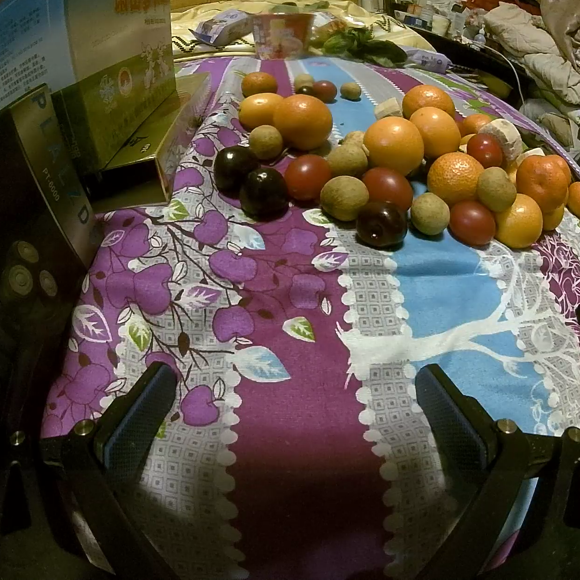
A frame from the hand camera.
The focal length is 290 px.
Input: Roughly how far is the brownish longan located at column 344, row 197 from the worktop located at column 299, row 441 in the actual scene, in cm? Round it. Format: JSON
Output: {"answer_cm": 11}
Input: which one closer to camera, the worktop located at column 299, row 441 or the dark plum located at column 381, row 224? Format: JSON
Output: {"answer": "worktop"}
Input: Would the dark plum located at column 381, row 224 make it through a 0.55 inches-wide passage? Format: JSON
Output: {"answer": false}
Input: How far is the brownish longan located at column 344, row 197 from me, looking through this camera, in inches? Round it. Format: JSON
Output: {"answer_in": 5}
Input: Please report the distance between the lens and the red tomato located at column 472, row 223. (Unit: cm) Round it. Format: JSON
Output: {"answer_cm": 14}
